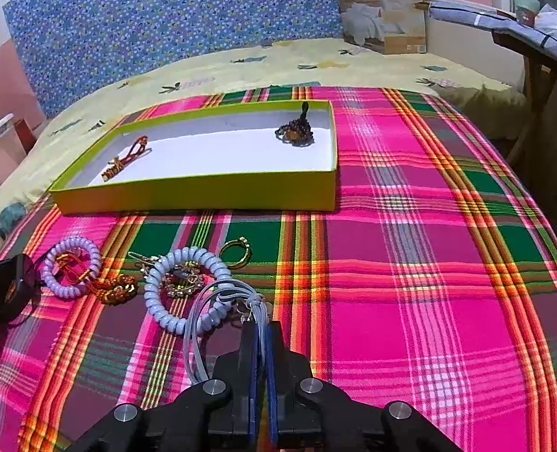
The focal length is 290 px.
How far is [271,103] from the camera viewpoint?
11.69 inches

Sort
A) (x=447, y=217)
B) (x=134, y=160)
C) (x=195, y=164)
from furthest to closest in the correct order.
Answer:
(x=134, y=160) → (x=195, y=164) → (x=447, y=217)

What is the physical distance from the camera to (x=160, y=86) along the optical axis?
94.2 centimetres

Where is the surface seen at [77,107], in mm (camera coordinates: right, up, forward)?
(-928, 599, 1018)

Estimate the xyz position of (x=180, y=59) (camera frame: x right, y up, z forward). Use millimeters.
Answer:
(-479, 881, 1231)

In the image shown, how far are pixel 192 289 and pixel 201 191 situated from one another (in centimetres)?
7.5

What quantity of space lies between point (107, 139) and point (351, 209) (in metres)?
0.314

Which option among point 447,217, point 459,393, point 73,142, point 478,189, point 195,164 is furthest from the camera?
point 73,142

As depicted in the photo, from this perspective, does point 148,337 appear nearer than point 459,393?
No

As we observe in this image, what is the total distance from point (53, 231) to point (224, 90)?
65.9cm

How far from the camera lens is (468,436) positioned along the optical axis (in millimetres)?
82

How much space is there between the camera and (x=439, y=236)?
176mm

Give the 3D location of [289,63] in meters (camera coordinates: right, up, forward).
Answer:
(0.049, 0.613, 0.947)

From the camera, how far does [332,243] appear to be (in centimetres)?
17.8

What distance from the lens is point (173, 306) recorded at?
0.154 meters

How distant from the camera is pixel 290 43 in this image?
4.232ft

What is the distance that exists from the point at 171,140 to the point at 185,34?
1.244 m

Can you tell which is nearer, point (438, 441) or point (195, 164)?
point (438, 441)

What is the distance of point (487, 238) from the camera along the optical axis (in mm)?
170

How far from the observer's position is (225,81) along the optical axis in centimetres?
84.8

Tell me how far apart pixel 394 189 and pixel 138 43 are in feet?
4.866

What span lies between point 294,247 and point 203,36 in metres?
1.470
